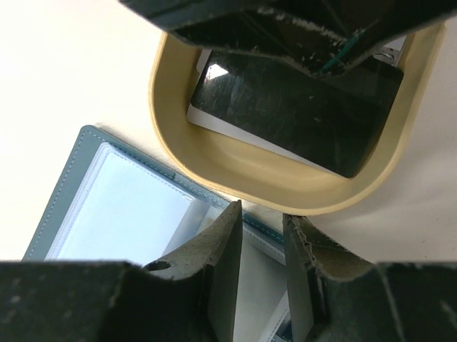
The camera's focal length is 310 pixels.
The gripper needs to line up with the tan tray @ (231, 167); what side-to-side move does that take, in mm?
15 millimetres left
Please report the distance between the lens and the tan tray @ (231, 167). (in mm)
151 millimetres
